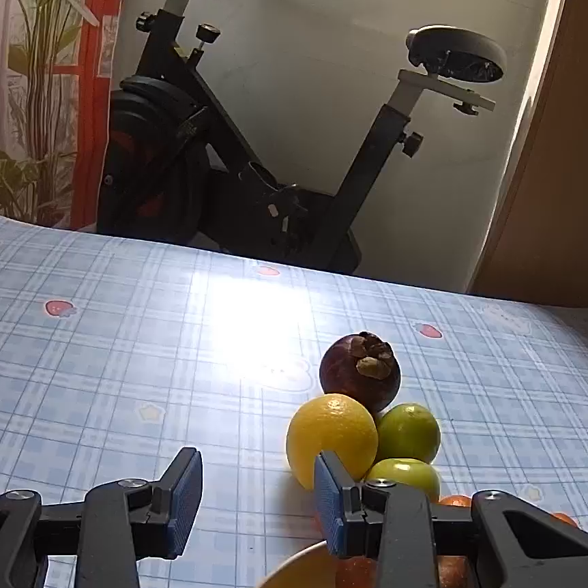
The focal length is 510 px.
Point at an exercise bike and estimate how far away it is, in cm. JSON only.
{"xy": [162, 190], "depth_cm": 122.9}
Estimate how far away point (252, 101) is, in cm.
134.1
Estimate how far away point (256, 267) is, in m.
0.550
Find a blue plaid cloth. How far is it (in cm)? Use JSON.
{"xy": [52, 362], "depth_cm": 36.3}
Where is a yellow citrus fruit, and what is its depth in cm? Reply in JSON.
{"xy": [333, 421], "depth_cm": 29.0}
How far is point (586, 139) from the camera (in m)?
0.552
